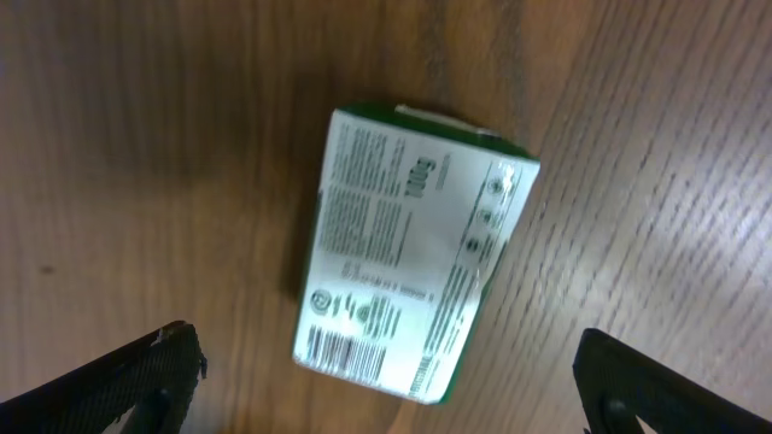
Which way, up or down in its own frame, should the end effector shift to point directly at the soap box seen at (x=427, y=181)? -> up
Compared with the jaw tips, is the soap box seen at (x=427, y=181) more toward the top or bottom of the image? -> top
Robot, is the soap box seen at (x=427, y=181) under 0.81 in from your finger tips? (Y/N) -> N
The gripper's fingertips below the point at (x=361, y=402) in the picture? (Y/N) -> N
